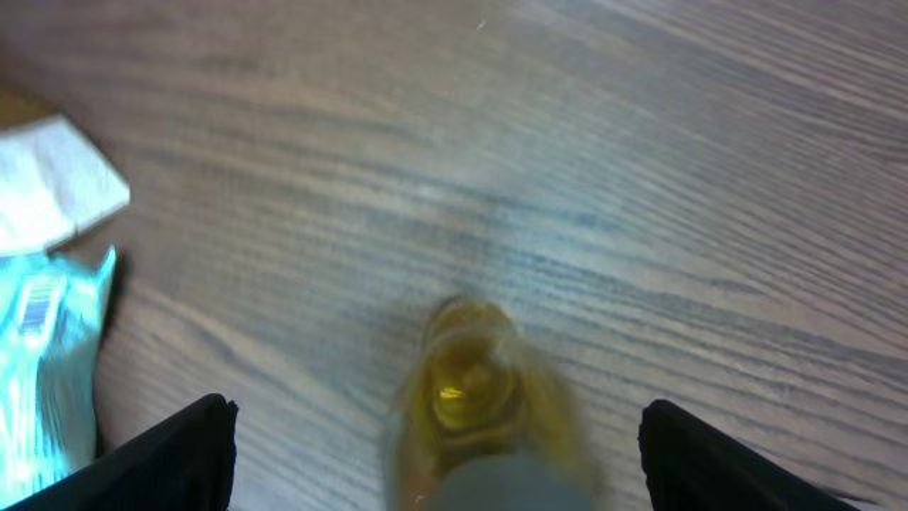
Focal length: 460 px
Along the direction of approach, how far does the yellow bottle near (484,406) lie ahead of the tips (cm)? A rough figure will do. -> about 9 cm
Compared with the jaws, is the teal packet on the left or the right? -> left
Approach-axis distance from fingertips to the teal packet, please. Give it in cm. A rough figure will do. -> about 9 cm
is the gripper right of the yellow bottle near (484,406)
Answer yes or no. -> no
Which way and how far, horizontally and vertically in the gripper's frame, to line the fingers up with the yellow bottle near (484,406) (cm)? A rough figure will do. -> 1 cm right and 8 cm down
